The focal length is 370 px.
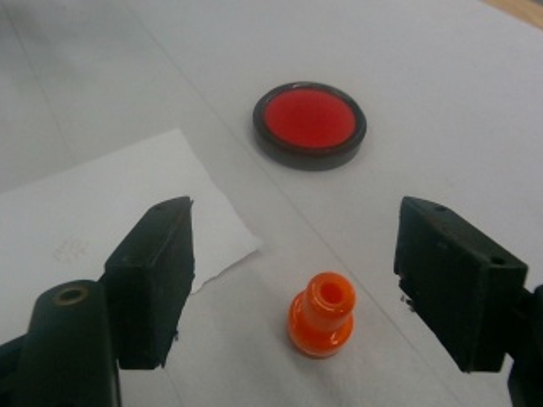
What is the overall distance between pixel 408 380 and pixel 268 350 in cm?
5.7

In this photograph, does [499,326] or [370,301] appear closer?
[499,326]

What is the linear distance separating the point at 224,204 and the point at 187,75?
0.122 meters

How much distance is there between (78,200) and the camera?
0.641ft

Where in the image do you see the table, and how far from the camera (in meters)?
(498,109), 0.260 meters

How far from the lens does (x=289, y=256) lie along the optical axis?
182 millimetres

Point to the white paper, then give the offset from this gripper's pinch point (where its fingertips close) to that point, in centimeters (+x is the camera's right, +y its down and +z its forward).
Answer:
(12, 255), offset (-13.1, 1.9, 6.2)

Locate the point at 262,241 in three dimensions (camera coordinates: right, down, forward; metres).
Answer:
(-0.005, 0.019, 0.186)

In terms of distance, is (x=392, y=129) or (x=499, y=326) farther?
(x=392, y=129)

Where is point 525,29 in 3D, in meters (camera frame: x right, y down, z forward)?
(0.226, -0.155, 0.331)

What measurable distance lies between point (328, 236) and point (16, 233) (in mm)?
158

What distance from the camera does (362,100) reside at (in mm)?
259

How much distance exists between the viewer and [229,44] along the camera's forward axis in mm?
294

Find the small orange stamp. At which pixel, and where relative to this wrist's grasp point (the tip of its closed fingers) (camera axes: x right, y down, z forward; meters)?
(319,314), offset (0.011, 0.033, 0.019)

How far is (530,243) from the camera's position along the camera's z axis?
193mm

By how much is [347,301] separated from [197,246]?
0.083 metres

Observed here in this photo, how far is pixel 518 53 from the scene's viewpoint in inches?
12.03

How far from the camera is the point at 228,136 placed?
231 millimetres

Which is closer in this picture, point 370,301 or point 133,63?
point 370,301

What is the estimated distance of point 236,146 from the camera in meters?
0.226
